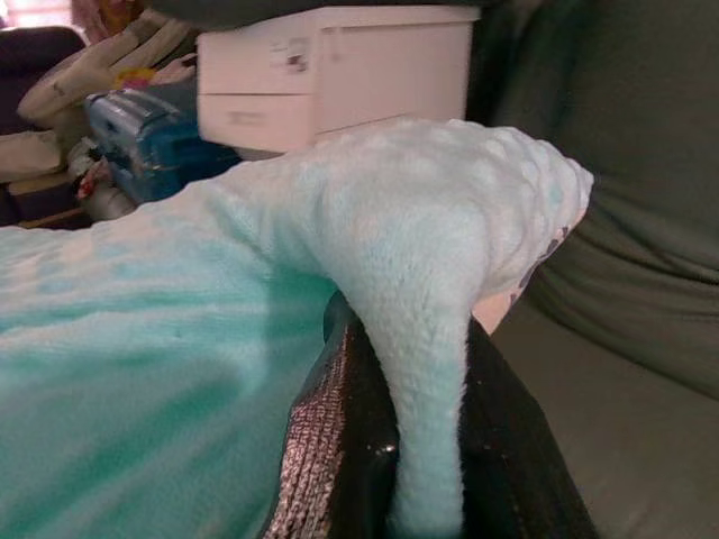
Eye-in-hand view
**Question:** Relative to the camera, is the spot at pixel (x=417, y=272) farther off than the spot at pixel (x=582, y=378)? Answer yes or no.
**Answer:** no

**Question:** depth from camera for the spot at pixel (x=198, y=405)
**Answer:** 4.1 in

**Question:** Say the depth of the spot at pixel (x=637, y=345).
**Answer:** 26.0 in

**Question:** Kindly provide the distance between the spot at pixel (x=417, y=272) and the spot at pixel (x=49, y=280).
**Answer:** 5.1 in

**Question:** The spot at pixel (x=49, y=280) or the spot at pixel (x=182, y=485): which one is farther away from the camera?
**Answer:** the spot at pixel (x=49, y=280)

**Question:** From this vantage point, how far off is the spot at pixel (x=47, y=253)?
**Answer:** 6.3 in

